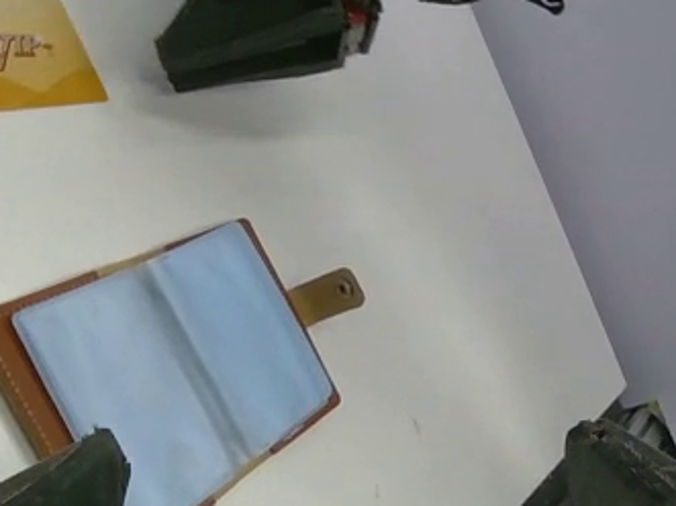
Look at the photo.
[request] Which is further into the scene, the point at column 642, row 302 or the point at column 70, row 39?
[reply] Looks like the point at column 642, row 302.
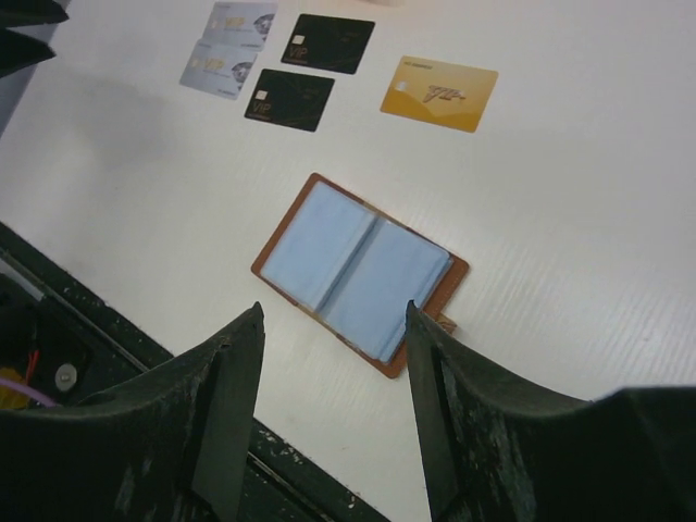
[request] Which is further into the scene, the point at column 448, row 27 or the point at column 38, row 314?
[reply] Looks like the point at column 38, row 314.
